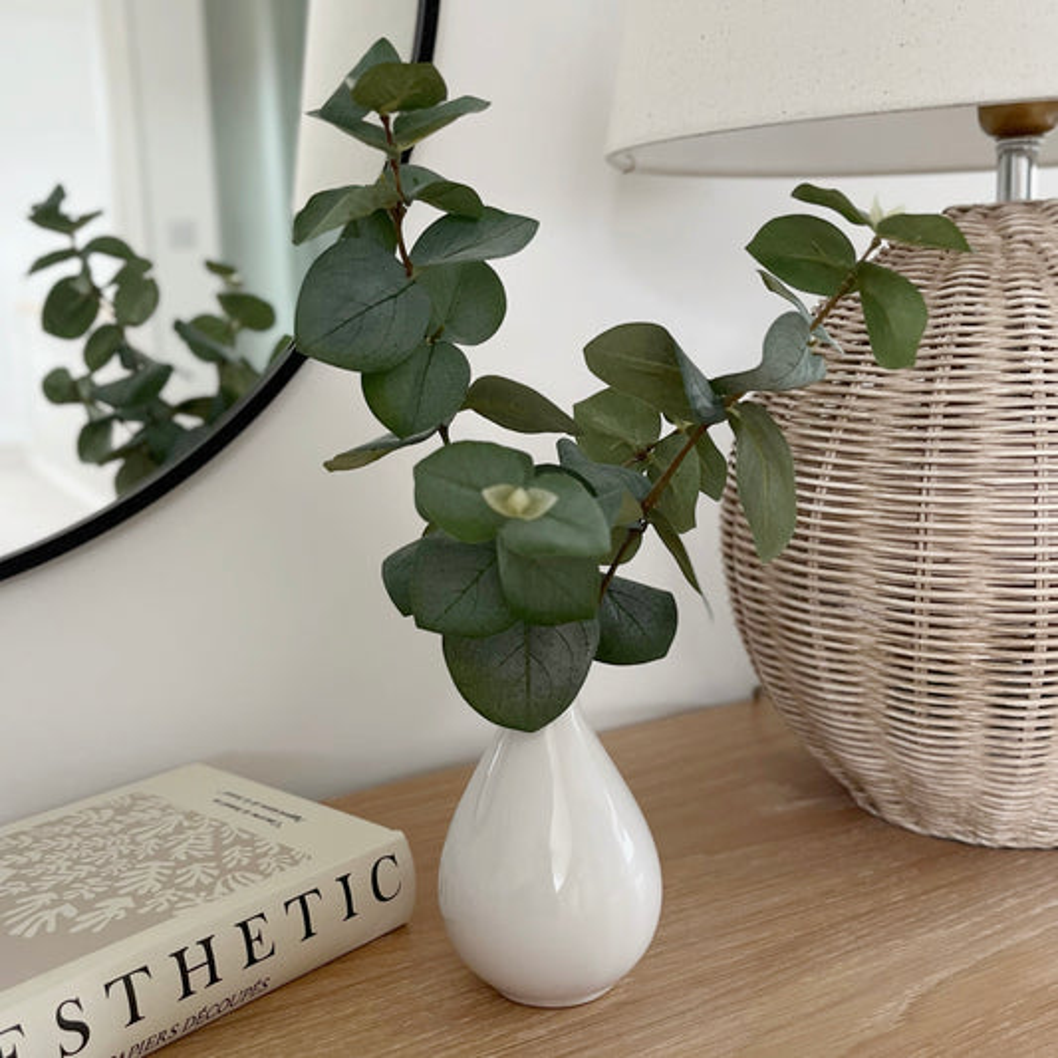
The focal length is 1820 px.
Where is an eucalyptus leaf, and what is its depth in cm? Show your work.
Location: (523, 671)
Endpoints: (453, 681), (592, 658)
Span in the image = √((592 − 453)² + (681 − 658)²) = 141 px
True span ≈ 5.4 cm
Depth = focal length × true span ÷ span in the image = 1820 × 5.4 ÷ 141 = 69.7 cm
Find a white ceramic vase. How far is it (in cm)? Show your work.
Location: (550, 868)
Endpoints: (546, 729), (554, 1003)
Span in the image = √((554 − 546)² + (1003 − 729)²) = 274 px
True span ≈ 11.2 cm
Depth = focal length × true span ÷ span in the image = 1820 × 11.2 ÷ 274 = 74.4 cm
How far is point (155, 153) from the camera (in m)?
0.885
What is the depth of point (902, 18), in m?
0.759
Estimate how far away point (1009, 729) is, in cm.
84.4
